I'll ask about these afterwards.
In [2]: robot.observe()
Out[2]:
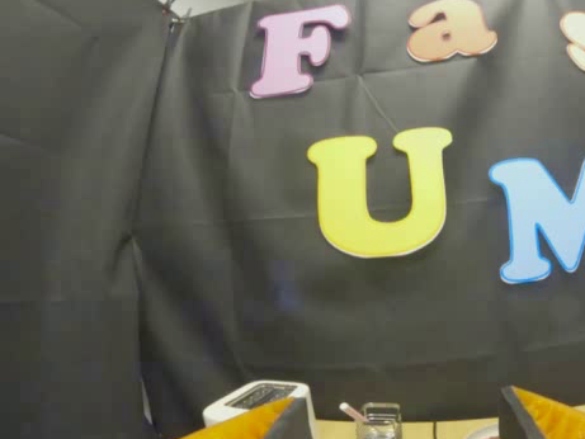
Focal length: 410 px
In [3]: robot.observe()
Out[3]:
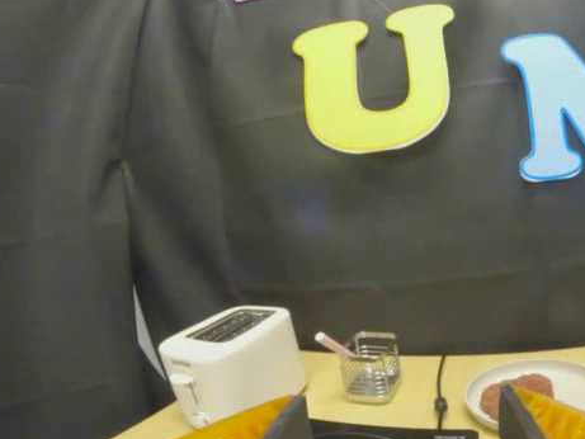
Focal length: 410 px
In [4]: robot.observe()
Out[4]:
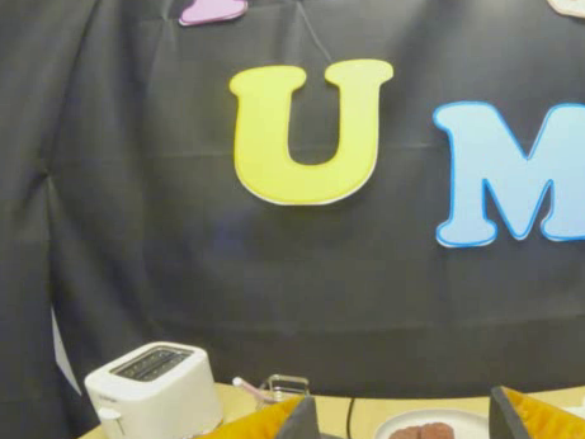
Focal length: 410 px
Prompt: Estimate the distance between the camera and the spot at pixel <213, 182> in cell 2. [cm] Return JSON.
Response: {"value_cm": 111.6}

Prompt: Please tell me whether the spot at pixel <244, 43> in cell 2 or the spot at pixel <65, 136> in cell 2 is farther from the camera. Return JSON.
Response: {"value": "spot at pixel <244, 43> in cell 2"}

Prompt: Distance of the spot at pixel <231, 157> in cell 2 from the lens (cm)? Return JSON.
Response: {"value_cm": 110.8}

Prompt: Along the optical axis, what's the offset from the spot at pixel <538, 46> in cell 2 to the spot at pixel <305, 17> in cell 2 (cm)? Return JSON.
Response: {"value_cm": 29.9}

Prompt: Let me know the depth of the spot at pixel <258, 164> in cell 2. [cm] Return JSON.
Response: {"value_cm": 107.4}

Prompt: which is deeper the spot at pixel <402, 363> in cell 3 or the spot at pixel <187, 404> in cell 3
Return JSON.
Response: {"value": "spot at pixel <402, 363> in cell 3"}

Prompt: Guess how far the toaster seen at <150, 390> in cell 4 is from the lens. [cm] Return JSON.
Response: {"value_cm": 53.3}

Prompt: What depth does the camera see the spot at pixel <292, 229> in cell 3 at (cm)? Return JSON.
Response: {"value_cm": 87.3}

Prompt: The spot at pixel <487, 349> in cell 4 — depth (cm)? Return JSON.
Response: {"value_cm": 74.2}

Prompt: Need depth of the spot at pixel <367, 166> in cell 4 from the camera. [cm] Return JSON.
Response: {"value_cm": 79.6}

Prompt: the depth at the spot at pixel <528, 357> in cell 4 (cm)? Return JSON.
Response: {"value_cm": 71.6}

